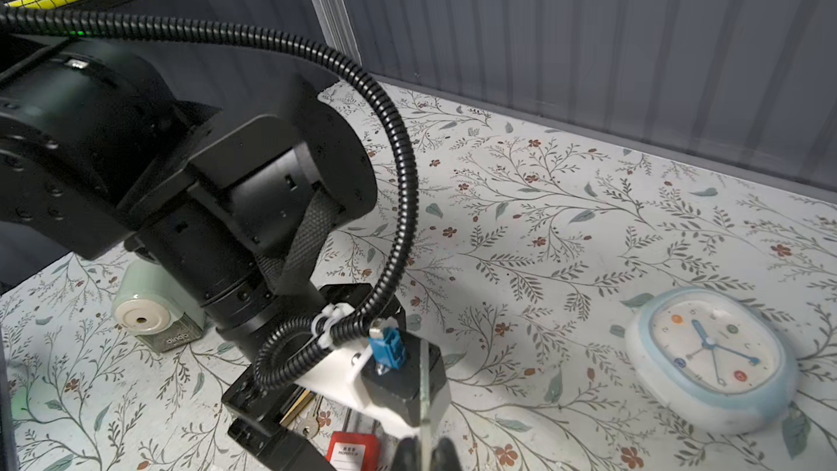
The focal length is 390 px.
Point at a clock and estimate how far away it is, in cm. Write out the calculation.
Location: (714, 363)
Edges: (676, 413), (747, 306)
Size in pixels = sqrt((747 - 676)**2 + (413 - 306)**2) = 128 px
Actual size ~ 10.0 cm
Distance = focal length * actual size / size in pixels = 390 * 10.0 / 128 = 30.5 cm
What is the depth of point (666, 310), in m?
0.324
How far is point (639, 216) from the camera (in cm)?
43.9
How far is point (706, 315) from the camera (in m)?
0.319
